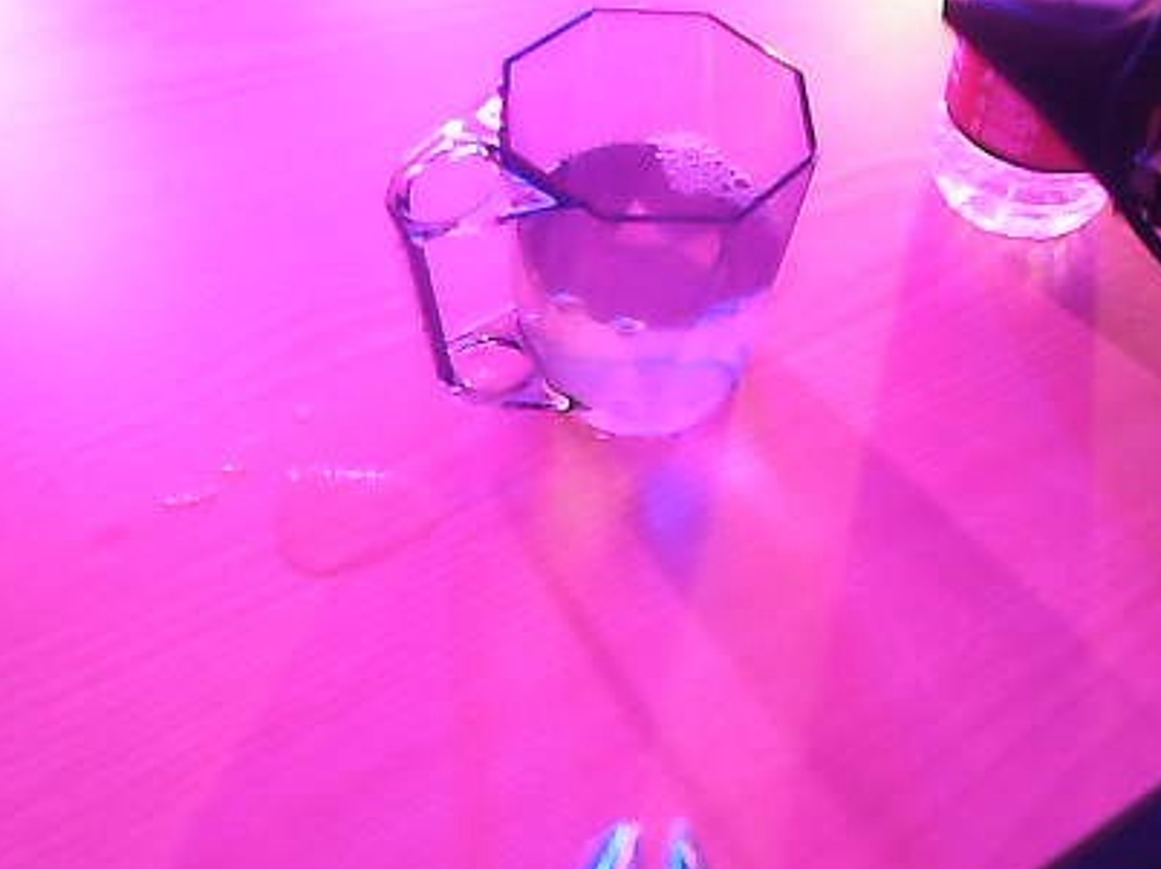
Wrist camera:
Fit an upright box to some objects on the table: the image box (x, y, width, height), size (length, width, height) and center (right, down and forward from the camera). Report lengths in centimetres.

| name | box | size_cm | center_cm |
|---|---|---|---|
| clear glass mug | [387, 9, 430, 427] | [10.1, 7.6, 10.4] | [0.6, -5.2, 36.3] |

